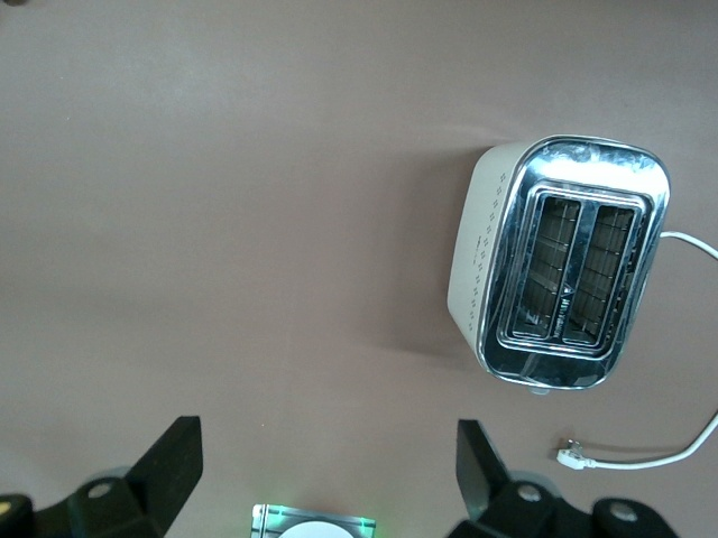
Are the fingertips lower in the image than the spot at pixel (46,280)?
yes
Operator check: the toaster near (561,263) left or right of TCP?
right
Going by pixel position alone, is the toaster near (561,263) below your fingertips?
no
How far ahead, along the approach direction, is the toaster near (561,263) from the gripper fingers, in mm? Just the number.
267
